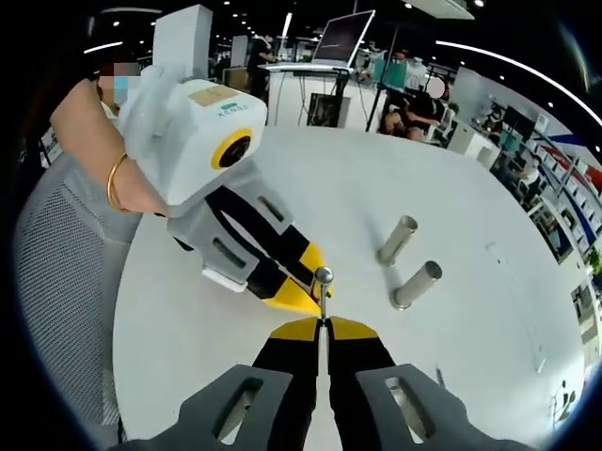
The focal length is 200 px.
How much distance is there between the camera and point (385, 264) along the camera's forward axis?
220mm

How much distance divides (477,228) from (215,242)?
44.2cm

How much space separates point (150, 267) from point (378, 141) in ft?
1.864

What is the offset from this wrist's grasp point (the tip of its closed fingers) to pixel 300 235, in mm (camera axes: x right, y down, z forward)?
(-14, -57, 34)

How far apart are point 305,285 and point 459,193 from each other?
1.490 ft

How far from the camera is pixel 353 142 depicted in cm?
45.5

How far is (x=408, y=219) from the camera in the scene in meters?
0.182

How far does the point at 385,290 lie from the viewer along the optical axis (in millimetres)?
199

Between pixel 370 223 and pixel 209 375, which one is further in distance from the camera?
pixel 370 223

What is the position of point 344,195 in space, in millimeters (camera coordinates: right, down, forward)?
(47, -51, 298)

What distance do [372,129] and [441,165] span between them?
5.594 feet

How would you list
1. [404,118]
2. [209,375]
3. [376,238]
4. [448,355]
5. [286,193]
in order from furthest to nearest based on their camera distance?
[404,118] → [286,193] → [376,238] → [448,355] → [209,375]

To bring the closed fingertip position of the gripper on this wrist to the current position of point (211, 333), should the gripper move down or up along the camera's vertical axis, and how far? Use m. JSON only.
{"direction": "down", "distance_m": 0.031}

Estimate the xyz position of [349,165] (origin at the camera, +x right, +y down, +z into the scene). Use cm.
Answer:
(6.9, -12.2, 36.7)

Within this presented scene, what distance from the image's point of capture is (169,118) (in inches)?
2.36

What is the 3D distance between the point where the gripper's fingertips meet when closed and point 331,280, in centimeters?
2.9

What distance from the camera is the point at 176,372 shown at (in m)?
0.108

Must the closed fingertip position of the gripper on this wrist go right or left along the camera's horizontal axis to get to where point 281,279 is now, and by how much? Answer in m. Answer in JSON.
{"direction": "left", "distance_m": 0.026}

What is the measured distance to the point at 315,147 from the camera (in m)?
0.401

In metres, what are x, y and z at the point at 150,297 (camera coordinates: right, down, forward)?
(-0.171, 0.072, 0.147)

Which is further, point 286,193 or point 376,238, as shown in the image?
point 286,193

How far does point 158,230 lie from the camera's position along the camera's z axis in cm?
20.4

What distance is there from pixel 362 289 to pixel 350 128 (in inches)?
82.45

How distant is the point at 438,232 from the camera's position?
0.909 feet

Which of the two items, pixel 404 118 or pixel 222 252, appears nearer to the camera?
pixel 222 252

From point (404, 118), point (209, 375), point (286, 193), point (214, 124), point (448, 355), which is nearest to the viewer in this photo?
point (214, 124)

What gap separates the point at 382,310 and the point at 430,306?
65 mm
